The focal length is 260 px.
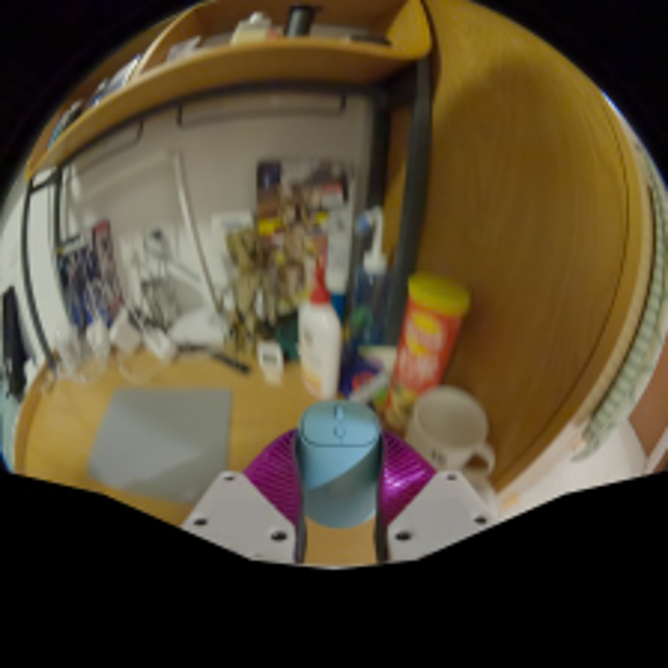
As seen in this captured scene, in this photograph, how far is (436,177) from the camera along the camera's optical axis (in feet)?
1.030

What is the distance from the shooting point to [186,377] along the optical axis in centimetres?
42.0

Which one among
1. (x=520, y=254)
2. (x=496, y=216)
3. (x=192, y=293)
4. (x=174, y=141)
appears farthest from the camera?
(x=192, y=293)

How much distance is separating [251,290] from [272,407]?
0.730ft

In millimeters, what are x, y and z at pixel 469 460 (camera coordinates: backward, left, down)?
(-290, -184, 174)

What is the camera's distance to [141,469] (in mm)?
247

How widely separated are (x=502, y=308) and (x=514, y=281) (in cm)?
3.4

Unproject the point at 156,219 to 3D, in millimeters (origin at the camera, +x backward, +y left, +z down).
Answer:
(-453, 412, -264)

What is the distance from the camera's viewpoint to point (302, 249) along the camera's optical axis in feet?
1.665

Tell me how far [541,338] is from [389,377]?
25.3 centimetres

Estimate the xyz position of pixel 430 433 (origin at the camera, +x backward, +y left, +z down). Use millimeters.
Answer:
(-309, -127, 132)

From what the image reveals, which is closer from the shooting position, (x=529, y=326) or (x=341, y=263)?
(x=529, y=326)

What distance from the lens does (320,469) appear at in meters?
0.126

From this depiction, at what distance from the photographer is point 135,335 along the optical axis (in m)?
0.455

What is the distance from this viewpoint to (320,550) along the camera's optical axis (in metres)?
0.205

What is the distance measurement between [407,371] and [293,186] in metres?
0.385

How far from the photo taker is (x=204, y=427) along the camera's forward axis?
0.333 meters

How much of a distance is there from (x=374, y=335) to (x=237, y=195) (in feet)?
1.360

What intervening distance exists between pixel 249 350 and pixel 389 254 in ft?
1.121

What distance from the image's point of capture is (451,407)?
30.2 centimetres

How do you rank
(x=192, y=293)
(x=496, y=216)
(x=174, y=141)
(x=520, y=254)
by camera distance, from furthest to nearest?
(x=192, y=293), (x=174, y=141), (x=496, y=216), (x=520, y=254)

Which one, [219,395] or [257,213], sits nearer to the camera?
[219,395]

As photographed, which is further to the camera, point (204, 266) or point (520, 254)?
point (204, 266)
